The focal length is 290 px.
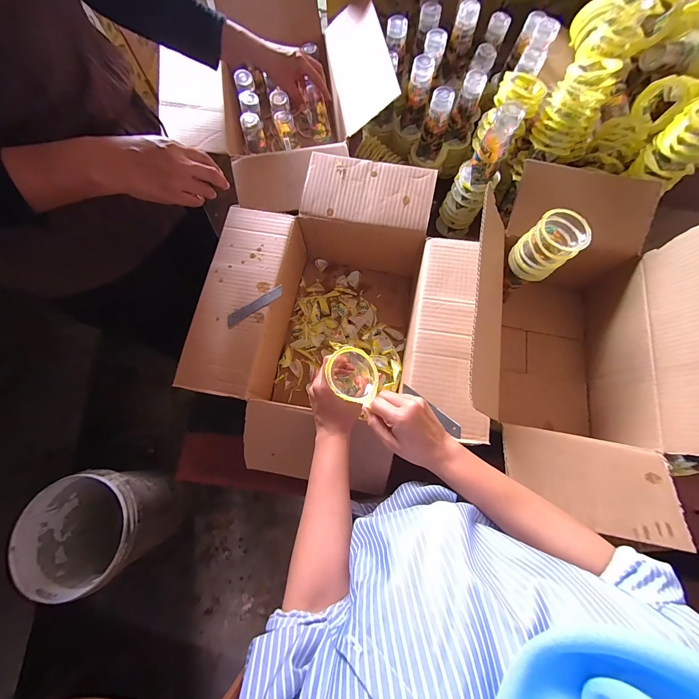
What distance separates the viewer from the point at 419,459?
0.335 meters

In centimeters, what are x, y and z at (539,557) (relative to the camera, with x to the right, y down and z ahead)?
(15.7, 17.2, 24.4)

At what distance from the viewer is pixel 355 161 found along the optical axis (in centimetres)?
52.5

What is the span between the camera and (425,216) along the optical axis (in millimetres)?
508

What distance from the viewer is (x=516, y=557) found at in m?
0.246

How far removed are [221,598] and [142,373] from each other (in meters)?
0.867

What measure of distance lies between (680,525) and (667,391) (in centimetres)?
17.8

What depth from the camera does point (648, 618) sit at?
193 mm

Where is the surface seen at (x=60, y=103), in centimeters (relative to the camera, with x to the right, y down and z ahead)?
(-33.5, -28.5, 34.1)

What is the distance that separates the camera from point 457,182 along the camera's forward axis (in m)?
0.566

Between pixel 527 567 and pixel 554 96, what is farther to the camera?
pixel 554 96

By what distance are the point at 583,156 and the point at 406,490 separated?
0.688m

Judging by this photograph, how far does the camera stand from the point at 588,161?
22.00 inches

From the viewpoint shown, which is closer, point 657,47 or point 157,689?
point 657,47

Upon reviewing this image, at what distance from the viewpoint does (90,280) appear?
1.418 feet

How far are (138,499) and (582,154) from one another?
135.1 centimetres

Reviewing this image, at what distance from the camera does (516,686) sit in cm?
14.4

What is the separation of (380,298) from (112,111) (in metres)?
0.485

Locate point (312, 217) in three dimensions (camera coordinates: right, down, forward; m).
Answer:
(-0.067, -0.235, 0.524)

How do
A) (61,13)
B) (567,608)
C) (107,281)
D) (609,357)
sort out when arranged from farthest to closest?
(609,357) → (107,281) → (61,13) → (567,608)

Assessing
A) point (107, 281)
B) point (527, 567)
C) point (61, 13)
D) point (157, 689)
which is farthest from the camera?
point (157, 689)

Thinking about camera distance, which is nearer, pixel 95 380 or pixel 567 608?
pixel 567 608

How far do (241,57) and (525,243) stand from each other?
2.494ft
